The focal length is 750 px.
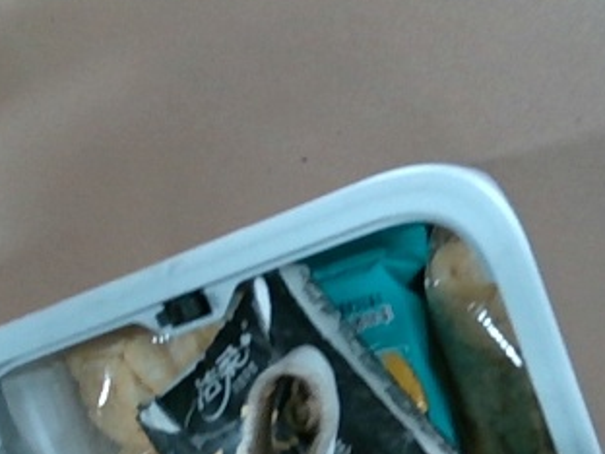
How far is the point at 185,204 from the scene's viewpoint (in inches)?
11.49

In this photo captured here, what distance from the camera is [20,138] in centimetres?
30.8

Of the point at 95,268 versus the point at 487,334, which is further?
the point at 95,268

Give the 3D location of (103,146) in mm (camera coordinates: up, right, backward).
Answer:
(30, -77, -299)

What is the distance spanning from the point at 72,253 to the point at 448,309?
0.584 feet

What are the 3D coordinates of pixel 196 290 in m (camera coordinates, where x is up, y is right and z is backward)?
(-0.014, -0.023, -0.162)

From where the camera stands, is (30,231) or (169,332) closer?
(169,332)

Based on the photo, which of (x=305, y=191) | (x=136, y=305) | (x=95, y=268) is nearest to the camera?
(x=136, y=305)

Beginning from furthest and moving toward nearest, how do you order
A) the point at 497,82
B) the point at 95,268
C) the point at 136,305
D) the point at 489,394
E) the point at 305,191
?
the point at 95,268 → the point at 305,191 → the point at 497,82 → the point at 489,394 → the point at 136,305

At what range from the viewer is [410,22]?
0.26 m

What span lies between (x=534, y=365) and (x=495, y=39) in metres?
0.14

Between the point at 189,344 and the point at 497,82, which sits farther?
the point at 497,82

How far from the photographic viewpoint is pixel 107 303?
0.17 m

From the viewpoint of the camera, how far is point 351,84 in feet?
0.89

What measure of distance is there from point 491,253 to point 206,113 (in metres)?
0.16

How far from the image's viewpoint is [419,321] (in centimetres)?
19.1

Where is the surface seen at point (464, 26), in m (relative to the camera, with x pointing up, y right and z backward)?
(0.066, 0.054, -0.259)

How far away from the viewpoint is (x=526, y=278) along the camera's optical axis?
0.14 metres

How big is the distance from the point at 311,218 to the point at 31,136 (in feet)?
0.62

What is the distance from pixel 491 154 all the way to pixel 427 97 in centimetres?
2.9

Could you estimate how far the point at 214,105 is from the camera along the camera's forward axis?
28.5cm

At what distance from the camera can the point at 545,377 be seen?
0.476 ft

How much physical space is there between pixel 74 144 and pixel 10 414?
0.446 feet
